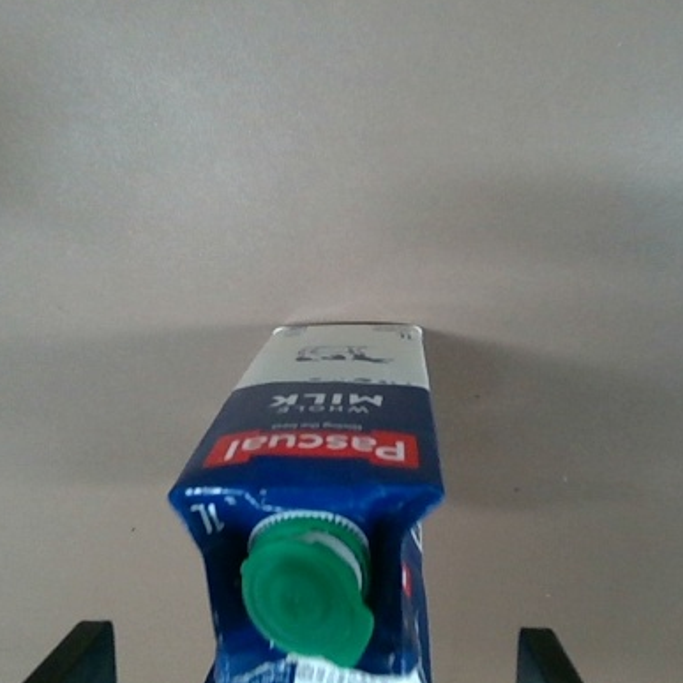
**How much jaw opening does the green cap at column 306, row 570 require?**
roughly 1.2 inches

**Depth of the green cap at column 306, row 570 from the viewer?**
6.2 inches or so.

